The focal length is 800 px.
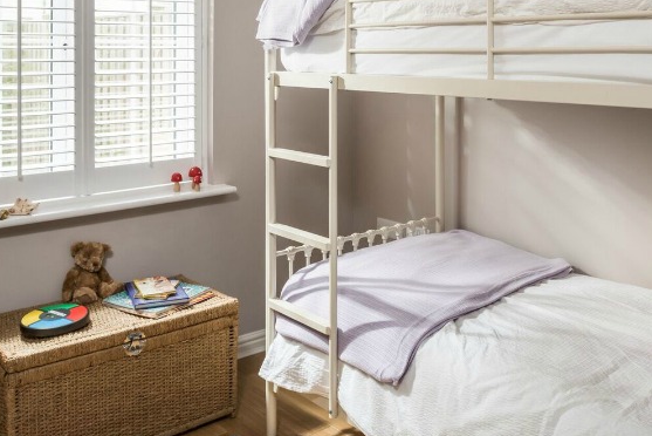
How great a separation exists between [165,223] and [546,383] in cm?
185

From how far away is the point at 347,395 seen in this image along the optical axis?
8.31 ft

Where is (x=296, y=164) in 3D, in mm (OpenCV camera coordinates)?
(-138, -252, 3784)

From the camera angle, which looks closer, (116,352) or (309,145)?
(116,352)

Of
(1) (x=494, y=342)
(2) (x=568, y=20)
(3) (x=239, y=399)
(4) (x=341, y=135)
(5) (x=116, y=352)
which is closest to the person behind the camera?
(2) (x=568, y=20)

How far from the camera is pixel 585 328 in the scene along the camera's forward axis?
2441 mm

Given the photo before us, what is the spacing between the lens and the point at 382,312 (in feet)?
8.42

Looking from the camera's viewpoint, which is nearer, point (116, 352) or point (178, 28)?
point (116, 352)

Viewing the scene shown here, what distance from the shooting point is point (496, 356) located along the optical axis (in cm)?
221

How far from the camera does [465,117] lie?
3454mm

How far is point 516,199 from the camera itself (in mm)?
3295

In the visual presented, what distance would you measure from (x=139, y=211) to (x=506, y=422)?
5.96ft

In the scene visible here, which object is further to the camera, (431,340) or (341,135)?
(341,135)

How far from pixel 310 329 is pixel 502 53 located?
1.13 m

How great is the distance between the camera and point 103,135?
3.18 m

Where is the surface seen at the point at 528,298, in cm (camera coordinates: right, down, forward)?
(69, 27, 274)

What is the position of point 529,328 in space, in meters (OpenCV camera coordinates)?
(0.62, 0.33, 2.43)

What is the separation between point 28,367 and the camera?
2.56 m

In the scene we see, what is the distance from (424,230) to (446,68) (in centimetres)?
131

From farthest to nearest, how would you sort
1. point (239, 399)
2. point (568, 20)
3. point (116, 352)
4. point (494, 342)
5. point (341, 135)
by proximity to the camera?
point (341, 135)
point (239, 399)
point (116, 352)
point (494, 342)
point (568, 20)

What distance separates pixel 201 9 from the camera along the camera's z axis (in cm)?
340

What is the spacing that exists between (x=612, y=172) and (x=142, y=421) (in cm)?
193

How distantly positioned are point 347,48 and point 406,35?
235 mm
